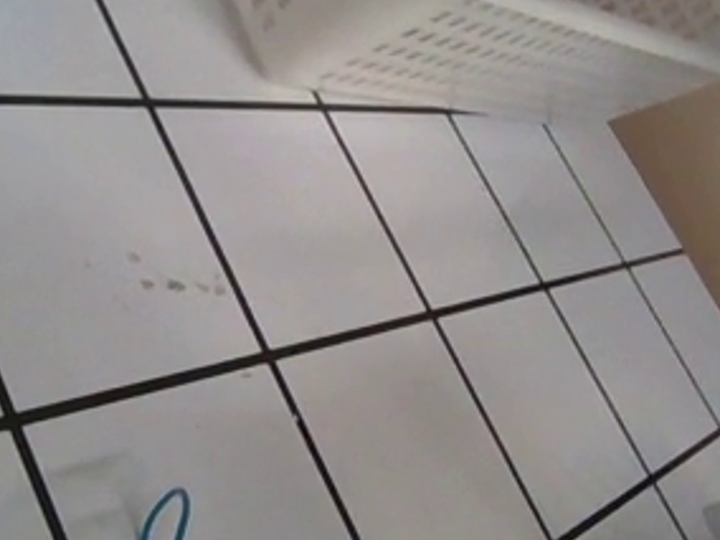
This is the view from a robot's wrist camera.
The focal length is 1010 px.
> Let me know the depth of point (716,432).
0.542m
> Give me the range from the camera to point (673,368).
0.543m
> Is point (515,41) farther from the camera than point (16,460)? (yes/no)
Yes
